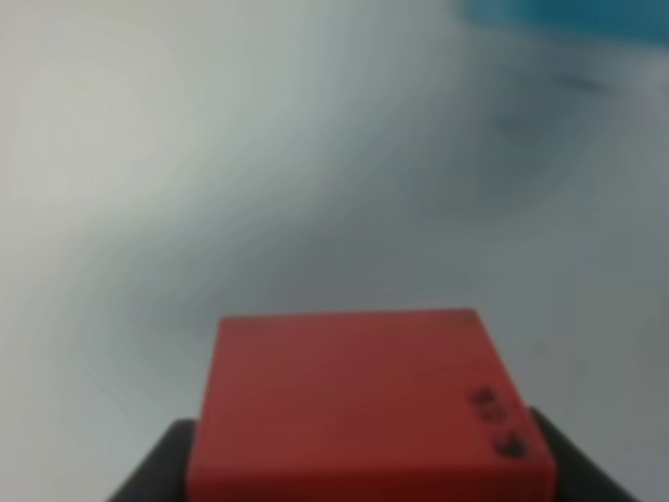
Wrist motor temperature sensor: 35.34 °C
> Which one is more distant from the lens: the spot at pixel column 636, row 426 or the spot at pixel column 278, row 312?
The spot at pixel column 278, row 312 is deeper.
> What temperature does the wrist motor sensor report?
The wrist motor sensor reports 35.34 °C.
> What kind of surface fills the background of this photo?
A plain, pale grey surface
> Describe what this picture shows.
A blurry close-up shows a red block with dark marks at the bottom, above a pale grey surface, with part of a blue object at the top right.
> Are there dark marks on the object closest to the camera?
Yes, it has a couple of dark marks near its right side.
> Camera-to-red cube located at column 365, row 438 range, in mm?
The camera is 103 mm from the red cube located at column 365, row 438.
